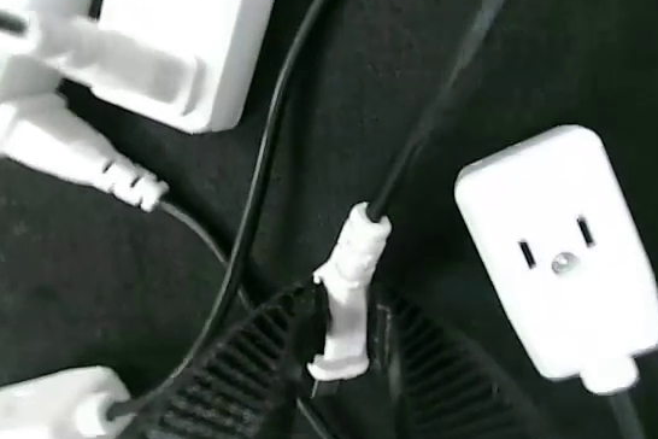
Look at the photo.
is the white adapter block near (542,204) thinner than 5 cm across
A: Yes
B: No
A: Yes
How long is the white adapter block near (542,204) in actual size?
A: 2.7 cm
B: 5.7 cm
B: 5.7 cm
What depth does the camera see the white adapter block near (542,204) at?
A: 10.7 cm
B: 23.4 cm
A: 10.7 cm
